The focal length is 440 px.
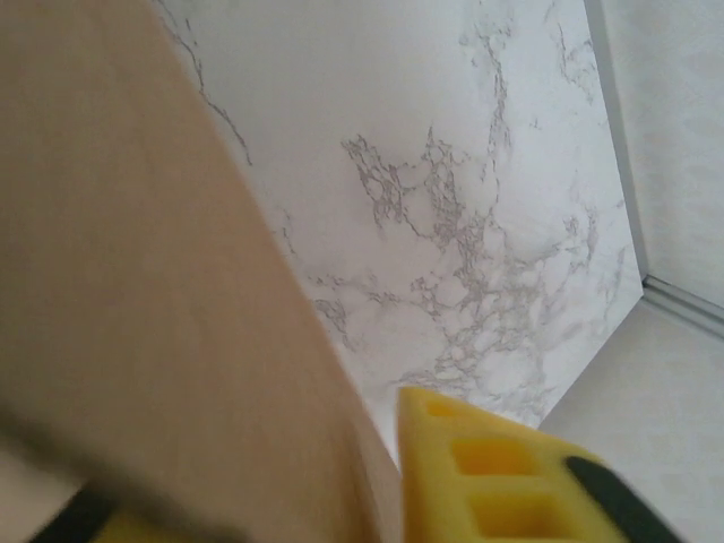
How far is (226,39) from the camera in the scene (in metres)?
0.166

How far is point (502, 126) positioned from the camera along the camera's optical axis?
28.0 centimetres

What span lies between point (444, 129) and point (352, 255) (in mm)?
89

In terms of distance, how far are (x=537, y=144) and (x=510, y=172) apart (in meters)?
0.030

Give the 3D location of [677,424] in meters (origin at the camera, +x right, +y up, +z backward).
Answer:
(0.421, -0.206, -0.582)

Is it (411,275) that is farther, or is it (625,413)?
(625,413)

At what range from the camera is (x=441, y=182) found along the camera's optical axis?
0.271 meters

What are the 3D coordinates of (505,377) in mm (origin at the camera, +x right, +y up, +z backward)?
(154, -114, -469)

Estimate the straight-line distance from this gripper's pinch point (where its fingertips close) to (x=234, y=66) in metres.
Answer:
0.142

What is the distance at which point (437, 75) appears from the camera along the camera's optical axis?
0.231 metres

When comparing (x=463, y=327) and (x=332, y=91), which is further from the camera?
(x=463, y=327)

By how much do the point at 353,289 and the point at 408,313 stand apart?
0.062 metres

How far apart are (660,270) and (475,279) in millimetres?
420

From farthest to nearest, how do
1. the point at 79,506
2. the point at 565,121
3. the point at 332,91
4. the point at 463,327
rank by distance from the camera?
the point at 463,327, the point at 565,121, the point at 332,91, the point at 79,506

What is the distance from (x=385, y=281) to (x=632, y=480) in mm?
533

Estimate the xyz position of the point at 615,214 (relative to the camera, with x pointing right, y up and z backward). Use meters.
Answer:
(0.256, 0.055, -0.441)

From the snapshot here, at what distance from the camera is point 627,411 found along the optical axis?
0.618m

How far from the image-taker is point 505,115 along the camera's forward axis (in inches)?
10.88

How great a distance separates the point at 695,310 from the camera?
1.999 feet

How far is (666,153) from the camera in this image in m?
0.393

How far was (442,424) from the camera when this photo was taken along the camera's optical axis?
73 millimetres

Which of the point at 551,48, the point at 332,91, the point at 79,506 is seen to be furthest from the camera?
the point at 551,48

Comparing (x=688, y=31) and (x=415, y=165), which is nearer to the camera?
(x=415, y=165)

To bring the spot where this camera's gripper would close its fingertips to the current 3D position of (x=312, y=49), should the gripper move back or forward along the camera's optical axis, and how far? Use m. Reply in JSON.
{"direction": "forward", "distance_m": 0.092}

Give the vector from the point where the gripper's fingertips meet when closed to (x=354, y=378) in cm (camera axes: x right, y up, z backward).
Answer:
(-0.5, -4.7, -21.8)

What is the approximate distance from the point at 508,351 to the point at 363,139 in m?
0.303

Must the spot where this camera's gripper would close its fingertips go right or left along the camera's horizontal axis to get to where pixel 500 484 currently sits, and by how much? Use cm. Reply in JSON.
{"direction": "right", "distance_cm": 1.7}
